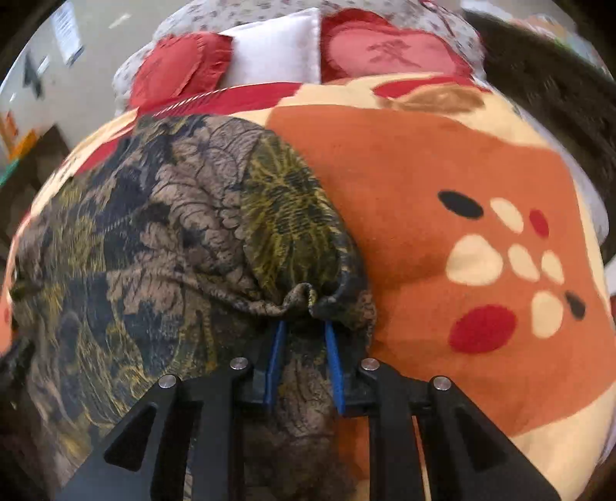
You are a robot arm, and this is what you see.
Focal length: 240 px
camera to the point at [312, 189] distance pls About 97 mm.
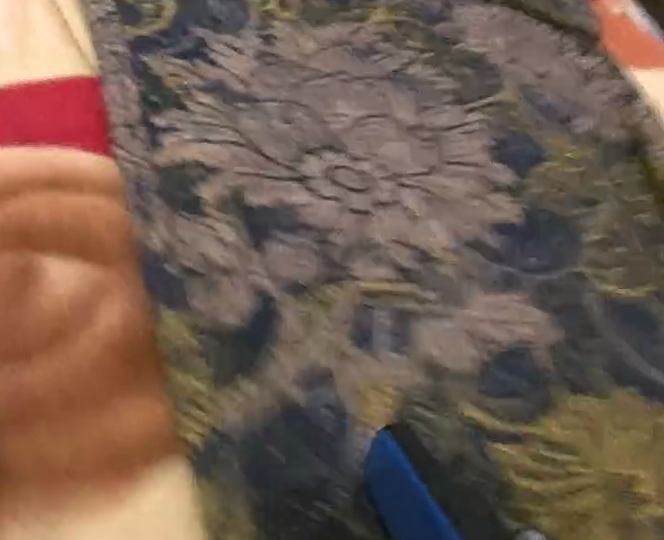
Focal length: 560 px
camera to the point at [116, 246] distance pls About 130 mm.
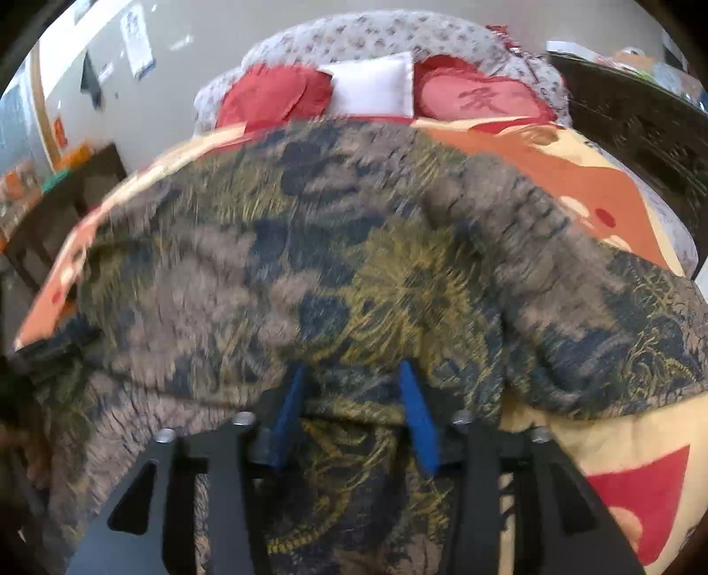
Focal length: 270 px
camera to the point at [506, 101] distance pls About 481 mm.
